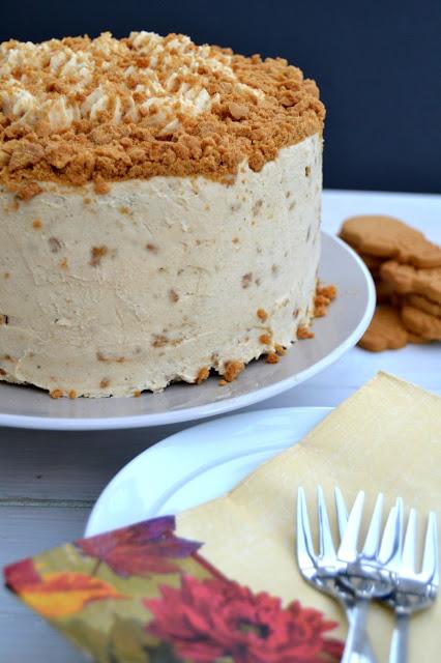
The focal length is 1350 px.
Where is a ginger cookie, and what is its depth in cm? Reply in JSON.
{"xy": [384, 332], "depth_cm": 90.2}
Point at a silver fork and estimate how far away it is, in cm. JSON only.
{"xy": [368, 565], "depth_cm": 59.3}
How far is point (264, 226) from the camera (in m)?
0.76
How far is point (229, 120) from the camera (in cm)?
76.5
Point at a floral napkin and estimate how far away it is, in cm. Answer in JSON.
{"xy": [163, 604], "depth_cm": 55.7}
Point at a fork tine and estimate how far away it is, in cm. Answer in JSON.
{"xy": [303, 534], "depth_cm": 61.4}
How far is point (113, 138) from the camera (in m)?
0.73
